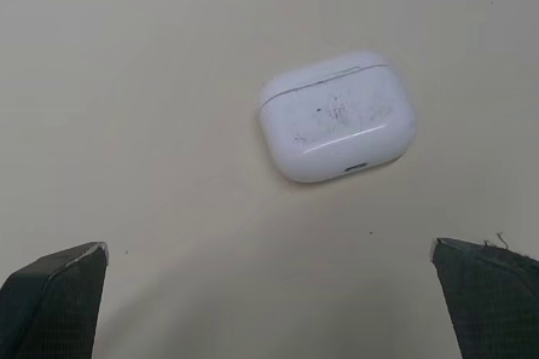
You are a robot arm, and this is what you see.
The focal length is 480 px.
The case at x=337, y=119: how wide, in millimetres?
48 millimetres
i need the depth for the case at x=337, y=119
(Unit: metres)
0.149 metres
